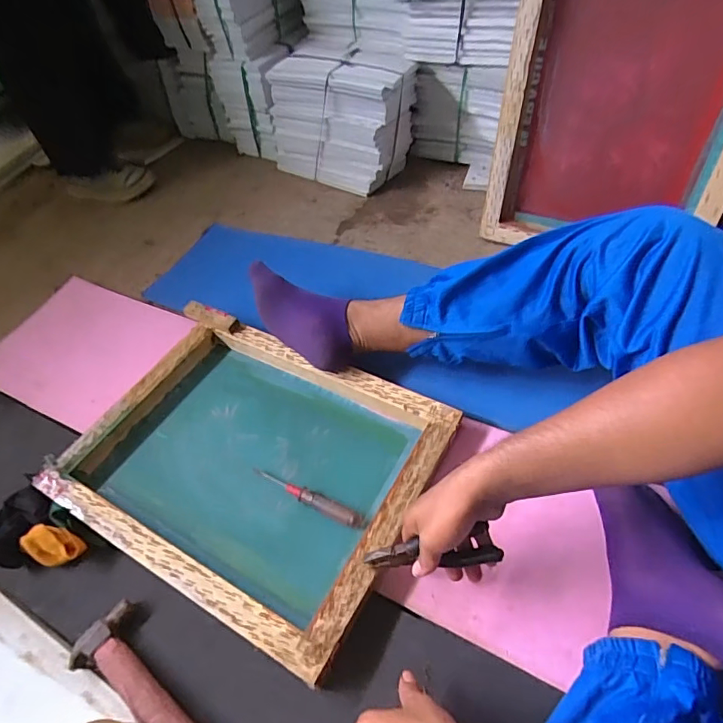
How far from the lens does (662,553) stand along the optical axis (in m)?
0.515

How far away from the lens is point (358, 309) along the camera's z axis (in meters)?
0.737

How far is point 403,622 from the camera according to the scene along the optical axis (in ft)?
1.821

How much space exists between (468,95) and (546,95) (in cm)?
25.3

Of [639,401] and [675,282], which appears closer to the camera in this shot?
[639,401]

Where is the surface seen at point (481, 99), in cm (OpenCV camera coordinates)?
(24.3, -53.1, 102.1)

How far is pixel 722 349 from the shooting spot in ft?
1.232

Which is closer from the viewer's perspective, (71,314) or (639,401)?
(639,401)

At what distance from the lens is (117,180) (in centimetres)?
116.6

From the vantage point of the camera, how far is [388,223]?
1.038 meters

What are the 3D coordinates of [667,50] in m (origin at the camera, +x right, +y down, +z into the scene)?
(0.462, -0.470, 0.766)

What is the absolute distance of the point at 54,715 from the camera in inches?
20.82

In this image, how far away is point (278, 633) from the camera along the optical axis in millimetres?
525

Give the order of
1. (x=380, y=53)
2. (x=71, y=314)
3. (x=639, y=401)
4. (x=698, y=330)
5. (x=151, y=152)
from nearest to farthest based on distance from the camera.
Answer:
(x=639, y=401), (x=698, y=330), (x=71, y=314), (x=380, y=53), (x=151, y=152)

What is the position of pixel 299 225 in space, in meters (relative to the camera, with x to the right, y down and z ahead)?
(-0.136, -0.294, 1.075)

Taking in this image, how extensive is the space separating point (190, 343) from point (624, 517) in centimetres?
65.9

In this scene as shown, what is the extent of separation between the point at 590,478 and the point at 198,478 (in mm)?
502

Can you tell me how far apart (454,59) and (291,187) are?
45.1 cm

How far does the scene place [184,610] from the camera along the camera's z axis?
586mm

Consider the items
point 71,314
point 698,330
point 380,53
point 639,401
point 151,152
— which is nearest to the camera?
point 639,401

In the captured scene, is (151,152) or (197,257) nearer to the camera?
(197,257)

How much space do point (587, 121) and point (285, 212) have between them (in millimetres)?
591

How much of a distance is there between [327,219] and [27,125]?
0.746 metres
